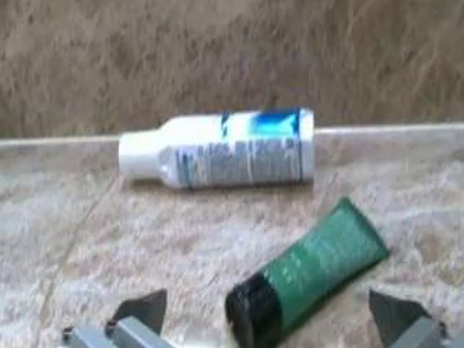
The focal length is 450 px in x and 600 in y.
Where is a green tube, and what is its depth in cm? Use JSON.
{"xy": [306, 270], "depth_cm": 22.6}
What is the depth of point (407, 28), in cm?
35.3
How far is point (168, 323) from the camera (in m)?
0.24
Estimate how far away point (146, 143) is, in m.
0.33
